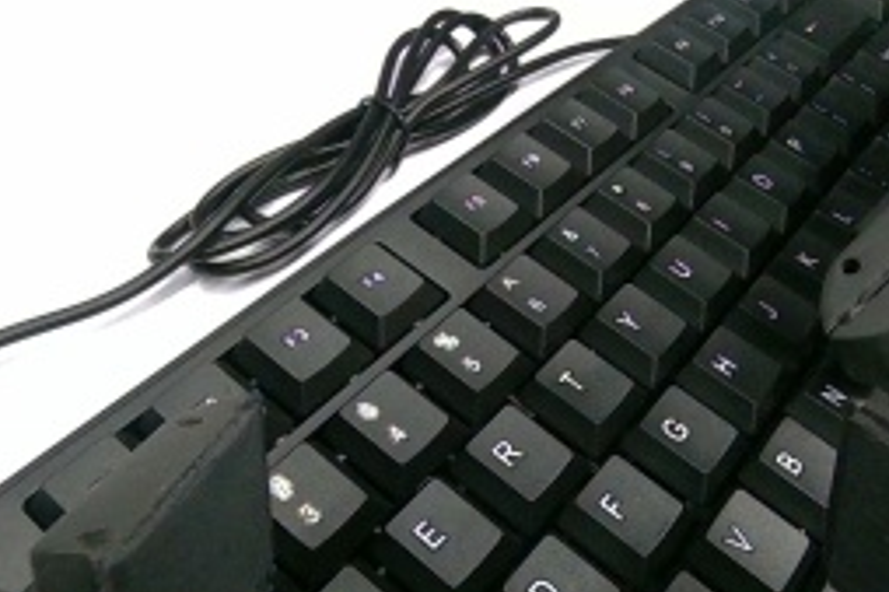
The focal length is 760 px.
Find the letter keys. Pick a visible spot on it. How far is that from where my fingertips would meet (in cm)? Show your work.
Where the fingertips would meet: pixel (547, 443), depth: about 11.4 cm
Letter keys: pixel (512, 499), depth: about 12.1 cm
Forward = object depth - fingertip depth = 12.1 - 11.4 = 0.7 cm
Right of the fingertips: about -0.5 cm
Down from the fingertips: about 0.9 cm
Total distance = sqrt(forward^2 + right^2 + down^2) = sqrt(0.7^2 + (-0.5)^2 + 0.9^2) = 1.2 cm
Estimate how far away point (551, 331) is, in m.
0.140
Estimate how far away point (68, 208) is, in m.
0.169
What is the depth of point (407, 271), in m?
0.141
